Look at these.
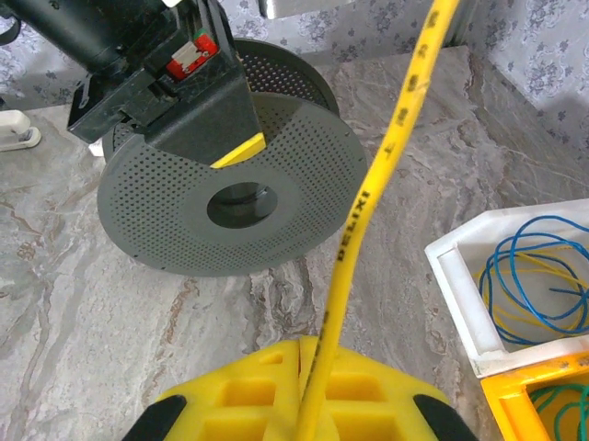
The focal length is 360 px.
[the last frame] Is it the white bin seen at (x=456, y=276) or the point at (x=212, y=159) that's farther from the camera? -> The white bin seen at (x=456, y=276)
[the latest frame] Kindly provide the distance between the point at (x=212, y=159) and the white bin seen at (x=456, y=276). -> 23.8 centimetres
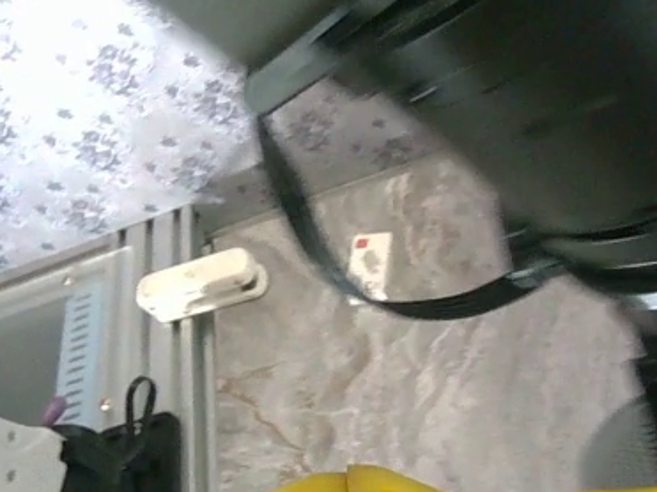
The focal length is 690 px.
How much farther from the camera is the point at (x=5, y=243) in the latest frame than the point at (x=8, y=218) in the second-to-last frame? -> 28.8 centimetres
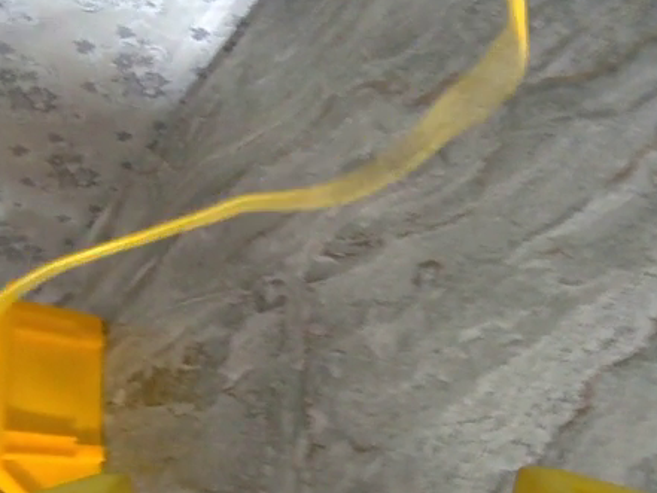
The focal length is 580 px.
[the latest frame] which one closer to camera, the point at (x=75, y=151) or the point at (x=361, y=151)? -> The point at (x=361, y=151)
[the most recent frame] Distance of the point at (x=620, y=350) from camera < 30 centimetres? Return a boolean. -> True
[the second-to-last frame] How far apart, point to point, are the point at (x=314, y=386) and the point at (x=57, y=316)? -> 28.0 centimetres
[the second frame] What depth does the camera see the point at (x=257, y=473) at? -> 48.3 centimetres
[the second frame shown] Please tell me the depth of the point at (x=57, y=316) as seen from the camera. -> 64.4 centimetres
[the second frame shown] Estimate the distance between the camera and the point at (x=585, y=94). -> 8.3 centimetres
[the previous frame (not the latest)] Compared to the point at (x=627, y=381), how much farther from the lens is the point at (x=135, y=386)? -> 10.4 centimetres
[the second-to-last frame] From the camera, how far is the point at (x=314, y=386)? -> 50.6 centimetres
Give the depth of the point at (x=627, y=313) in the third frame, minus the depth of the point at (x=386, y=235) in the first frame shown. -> -19.4 centimetres
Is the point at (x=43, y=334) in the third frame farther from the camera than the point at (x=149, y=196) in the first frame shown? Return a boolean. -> True
